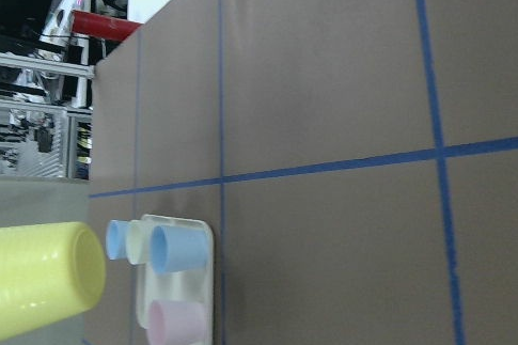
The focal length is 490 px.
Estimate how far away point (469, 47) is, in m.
0.437
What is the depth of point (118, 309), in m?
1.153
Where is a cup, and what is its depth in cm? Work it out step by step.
Pixel: (176, 324)
Opposite edges: (147, 326), (206, 326)
Apparent size = 206 - 147 = 59 px
Physical size: about 9.5 cm
Depth = focal length * physical size / apparent size = 490 * 9.5 / 59 = 78.9 cm
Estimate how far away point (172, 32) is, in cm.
104.0
